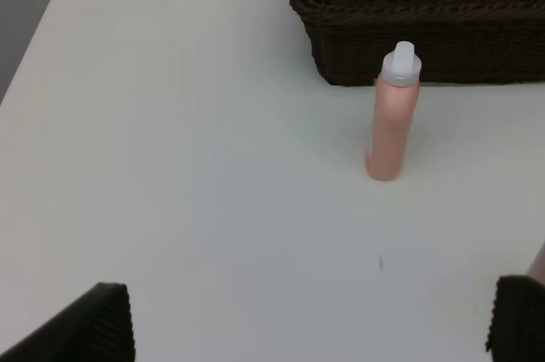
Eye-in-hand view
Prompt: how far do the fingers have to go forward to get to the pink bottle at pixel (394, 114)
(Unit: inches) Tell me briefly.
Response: Looks like 11.3 inches.

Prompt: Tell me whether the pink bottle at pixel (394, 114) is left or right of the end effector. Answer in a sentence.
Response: It's right for the pink bottle at pixel (394, 114).

